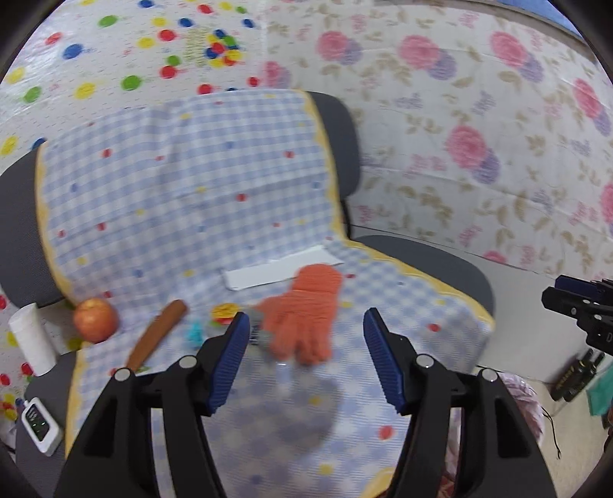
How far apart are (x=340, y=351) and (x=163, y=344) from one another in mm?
223

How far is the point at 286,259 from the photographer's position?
46.3cm

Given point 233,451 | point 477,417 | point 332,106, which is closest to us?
point 477,417

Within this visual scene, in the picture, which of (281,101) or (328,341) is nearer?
(328,341)

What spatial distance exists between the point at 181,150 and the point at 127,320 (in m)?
0.307

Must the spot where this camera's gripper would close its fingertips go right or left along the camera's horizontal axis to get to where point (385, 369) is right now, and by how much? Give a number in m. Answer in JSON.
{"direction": "right", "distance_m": 0.031}

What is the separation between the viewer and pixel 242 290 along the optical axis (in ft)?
1.180

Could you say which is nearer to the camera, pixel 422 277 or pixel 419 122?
pixel 422 277

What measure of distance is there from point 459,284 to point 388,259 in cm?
14.1

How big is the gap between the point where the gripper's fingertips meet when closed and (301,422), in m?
0.110

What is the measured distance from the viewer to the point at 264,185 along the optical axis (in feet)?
1.344

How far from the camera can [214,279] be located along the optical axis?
1.334 feet

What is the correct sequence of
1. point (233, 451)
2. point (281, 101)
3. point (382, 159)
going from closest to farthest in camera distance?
1. point (233, 451)
2. point (281, 101)
3. point (382, 159)

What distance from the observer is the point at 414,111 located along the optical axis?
46.4cm

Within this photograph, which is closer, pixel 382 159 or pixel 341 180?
pixel 341 180

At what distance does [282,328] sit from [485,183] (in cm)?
56.7

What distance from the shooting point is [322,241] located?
50.9 cm

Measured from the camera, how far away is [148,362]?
0.226 meters

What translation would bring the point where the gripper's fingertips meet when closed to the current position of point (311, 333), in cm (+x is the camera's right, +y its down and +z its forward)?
(0.6, 4.5, 11.3)

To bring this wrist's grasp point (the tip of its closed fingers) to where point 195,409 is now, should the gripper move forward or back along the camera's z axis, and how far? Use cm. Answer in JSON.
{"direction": "back", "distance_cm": 7.7}

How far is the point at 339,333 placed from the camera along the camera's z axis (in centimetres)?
26.7

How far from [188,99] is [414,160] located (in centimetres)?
53.9

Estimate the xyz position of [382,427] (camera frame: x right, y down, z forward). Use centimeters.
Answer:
(6.9, 15.2, 16.4)

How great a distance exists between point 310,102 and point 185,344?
51.2 cm

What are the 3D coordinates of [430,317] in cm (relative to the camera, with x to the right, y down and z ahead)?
(16.5, 7.8, 27.5)

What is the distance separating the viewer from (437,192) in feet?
1.723

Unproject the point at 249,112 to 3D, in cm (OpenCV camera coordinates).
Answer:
(-10.7, -27.7, 37.6)
